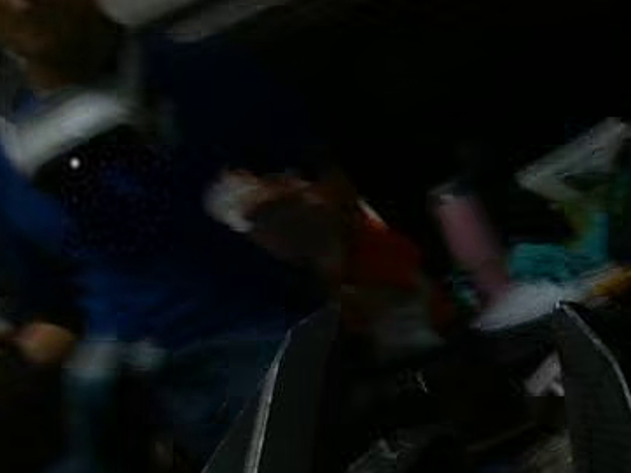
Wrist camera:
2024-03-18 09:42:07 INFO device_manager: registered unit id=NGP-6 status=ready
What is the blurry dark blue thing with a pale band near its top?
It looks like the clothing on a person's upper body.
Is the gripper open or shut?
Open
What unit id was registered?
The registered unit id is NGP-6.
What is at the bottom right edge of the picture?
A dark gripper finger
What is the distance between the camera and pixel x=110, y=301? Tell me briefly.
About 93.4 cm.
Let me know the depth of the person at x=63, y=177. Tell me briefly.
That's 90.6 cm.
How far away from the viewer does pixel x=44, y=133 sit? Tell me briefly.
88.1 cm, roughly.
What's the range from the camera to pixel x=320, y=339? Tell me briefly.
The depth is 9.4 cm.
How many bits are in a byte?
Eight bits
